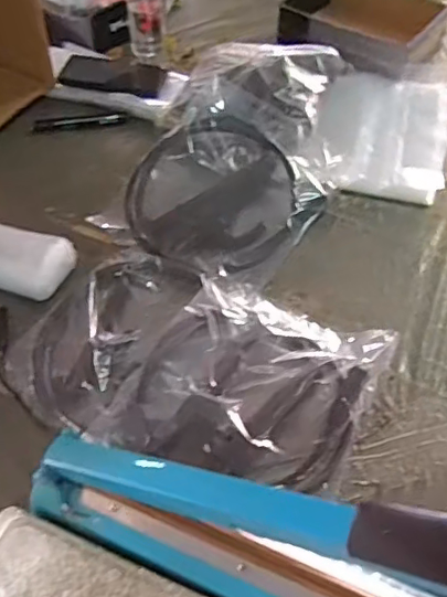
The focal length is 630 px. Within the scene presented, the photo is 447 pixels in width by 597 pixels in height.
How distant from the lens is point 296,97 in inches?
36.48

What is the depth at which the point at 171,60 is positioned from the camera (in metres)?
1.095

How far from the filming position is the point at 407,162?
92.9 centimetres

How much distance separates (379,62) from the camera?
1077mm

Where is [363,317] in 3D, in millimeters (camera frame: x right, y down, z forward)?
(169, 24, 763)

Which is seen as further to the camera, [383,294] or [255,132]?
[255,132]

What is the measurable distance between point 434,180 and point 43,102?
0.592m

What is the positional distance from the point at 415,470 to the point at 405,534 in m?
0.275

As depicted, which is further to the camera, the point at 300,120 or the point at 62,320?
the point at 300,120

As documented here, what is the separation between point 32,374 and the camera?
2.218 feet

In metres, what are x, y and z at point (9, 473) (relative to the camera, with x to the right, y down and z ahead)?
(-0.218, 0.179, 0.618)

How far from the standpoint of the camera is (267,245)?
0.815 meters

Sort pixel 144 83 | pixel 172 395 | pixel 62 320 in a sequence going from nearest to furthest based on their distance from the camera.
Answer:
1. pixel 172 395
2. pixel 62 320
3. pixel 144 83

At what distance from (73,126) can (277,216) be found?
36.2cm

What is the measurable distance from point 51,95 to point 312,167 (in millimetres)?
421

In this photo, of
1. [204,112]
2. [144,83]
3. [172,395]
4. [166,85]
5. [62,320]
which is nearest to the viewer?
[172,395]

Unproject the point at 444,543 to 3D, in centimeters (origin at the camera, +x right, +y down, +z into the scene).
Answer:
(12.9, 14.4, 36.0)

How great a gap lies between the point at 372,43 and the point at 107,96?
0.441m

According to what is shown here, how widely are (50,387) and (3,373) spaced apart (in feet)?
0.200

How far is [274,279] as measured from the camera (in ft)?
2.576

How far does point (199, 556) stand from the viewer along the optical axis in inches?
19.57

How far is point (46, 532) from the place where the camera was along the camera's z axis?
51.4 centimetres

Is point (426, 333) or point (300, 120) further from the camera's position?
point (300, 120)
